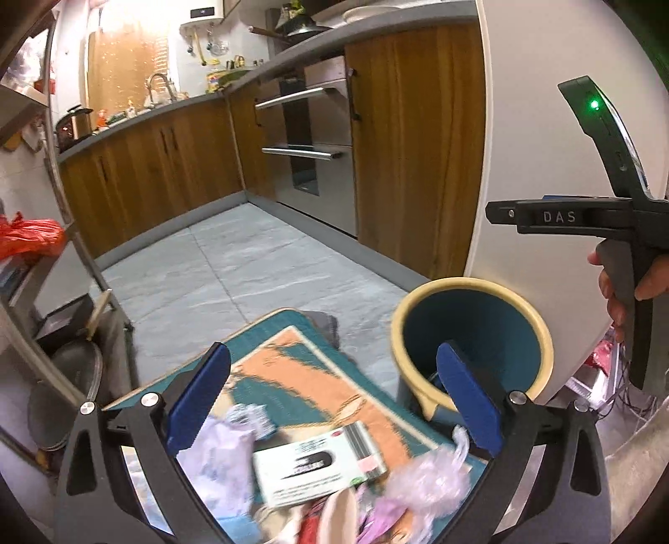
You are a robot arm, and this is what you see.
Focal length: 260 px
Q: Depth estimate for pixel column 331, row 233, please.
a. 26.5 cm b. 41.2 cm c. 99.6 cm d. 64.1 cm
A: c. 99.6 cm
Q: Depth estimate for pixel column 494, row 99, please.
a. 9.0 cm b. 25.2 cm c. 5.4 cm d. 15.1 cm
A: b. 25.2 cm
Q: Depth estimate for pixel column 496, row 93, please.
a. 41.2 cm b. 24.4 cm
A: b. 24.4 cm
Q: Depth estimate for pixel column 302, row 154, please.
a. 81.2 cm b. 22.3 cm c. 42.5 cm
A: a. 81.2 cm
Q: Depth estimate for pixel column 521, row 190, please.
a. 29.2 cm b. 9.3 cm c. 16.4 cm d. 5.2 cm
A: a. 29.2 cm
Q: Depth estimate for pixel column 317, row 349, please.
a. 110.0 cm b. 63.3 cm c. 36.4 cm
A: c. 36.4 cm
